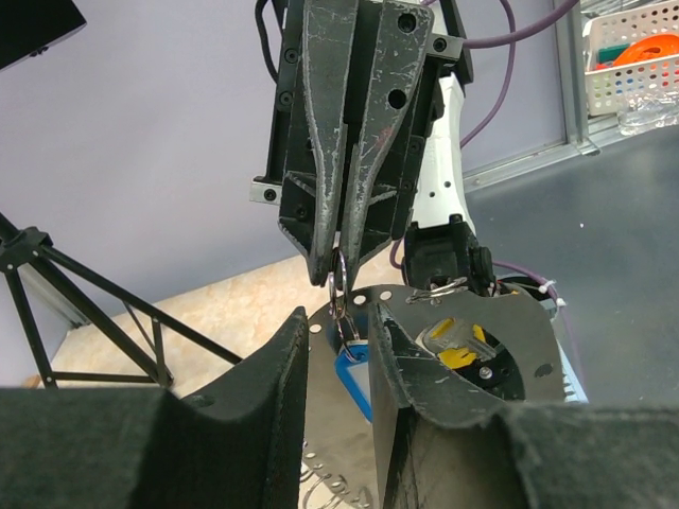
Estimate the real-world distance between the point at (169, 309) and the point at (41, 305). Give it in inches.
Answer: Estimated: 11.8 in.
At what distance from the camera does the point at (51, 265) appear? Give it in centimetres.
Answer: It's 52.2 cm away.
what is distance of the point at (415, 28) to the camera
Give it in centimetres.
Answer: Roughly 18.3 cm from the viewpoint.
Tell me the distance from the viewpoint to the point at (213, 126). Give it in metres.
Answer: Around 0.708 m.
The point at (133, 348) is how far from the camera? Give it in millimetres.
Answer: 619 mm or so.
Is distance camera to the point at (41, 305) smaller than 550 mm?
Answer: No
